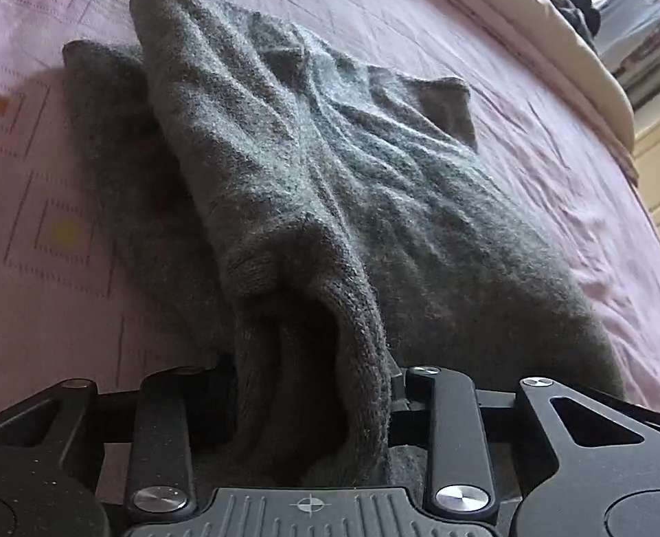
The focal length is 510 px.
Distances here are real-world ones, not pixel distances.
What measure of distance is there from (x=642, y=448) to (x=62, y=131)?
194 millimetres

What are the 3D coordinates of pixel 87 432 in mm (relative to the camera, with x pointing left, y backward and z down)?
(43, -81, 30)

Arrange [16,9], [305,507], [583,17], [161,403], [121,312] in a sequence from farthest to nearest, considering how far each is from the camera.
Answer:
[583,17]
[16,9]
[121,312]
[161,403]
[305,507]

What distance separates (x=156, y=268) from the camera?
0.495ft

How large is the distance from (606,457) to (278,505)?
0.162 ft

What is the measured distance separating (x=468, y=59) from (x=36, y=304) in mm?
563

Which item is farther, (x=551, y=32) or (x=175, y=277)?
(x=551, y=32)

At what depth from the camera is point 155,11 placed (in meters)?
0.157

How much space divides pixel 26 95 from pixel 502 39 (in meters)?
0.776

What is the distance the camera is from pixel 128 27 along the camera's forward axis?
0.216 meters

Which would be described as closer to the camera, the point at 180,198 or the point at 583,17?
the point at 180,198

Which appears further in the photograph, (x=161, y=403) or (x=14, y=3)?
(x=14, y=3)

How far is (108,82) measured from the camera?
16.4cm

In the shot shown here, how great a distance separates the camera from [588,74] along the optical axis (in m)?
0.864

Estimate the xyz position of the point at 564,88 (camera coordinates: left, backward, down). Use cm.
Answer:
(-44.3, -83.9, -32.7)

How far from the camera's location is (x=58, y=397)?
85 mm

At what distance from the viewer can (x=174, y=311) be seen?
0.154 metres

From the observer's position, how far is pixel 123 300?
0.496 feet

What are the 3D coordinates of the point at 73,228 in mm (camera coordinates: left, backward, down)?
(84, -152, -12)

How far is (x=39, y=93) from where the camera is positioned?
164 millimetres

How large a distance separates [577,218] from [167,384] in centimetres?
50.7

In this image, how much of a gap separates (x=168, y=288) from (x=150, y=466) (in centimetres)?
8.7

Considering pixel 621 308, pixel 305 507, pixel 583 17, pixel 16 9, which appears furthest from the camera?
pixel 583 17
